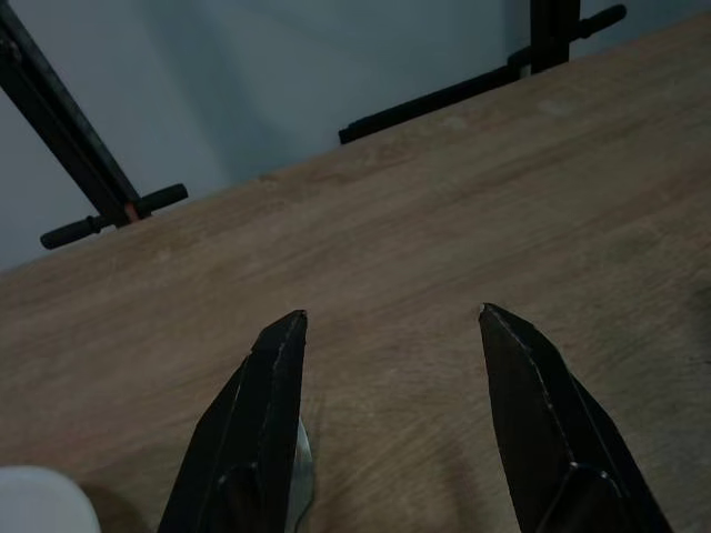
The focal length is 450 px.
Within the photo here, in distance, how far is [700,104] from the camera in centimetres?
36.0

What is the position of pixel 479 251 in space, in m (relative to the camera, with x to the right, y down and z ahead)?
(0.085, -0.009, 0.308)

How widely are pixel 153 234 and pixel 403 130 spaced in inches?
10.34

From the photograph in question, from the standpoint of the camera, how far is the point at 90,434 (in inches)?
10.82

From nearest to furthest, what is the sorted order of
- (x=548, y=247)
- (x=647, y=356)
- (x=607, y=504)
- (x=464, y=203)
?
(x=607, y=504) → (x=647, y=356) → (x=548, y=247) → (x=464, y=203)

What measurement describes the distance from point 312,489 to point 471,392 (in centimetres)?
9.2

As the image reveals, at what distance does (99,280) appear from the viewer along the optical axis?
0.394 meters

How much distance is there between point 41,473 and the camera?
0.200m

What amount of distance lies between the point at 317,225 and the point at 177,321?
13.1 centimetres

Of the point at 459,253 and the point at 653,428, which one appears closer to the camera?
the point at 653,428

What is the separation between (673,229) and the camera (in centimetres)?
27.6

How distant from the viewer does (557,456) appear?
67mm

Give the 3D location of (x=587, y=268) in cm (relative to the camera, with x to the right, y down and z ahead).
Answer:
(14.1, 0.2, 27.2)

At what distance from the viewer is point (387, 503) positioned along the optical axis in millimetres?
206

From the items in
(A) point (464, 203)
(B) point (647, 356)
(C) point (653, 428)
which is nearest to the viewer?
(C) point (653, 428)

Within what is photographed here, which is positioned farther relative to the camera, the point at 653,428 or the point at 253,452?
the point at 653,428

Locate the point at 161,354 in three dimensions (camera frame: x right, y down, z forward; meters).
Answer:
(-0.131, 0.062, 0.311)

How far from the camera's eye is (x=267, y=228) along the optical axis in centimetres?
39.1

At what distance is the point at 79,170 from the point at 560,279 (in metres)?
0.768

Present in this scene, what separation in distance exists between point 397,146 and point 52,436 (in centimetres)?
35.5

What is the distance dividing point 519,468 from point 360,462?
0.156 meters

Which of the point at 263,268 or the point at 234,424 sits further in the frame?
the point at 263,268

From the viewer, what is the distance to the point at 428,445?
0.722 ft
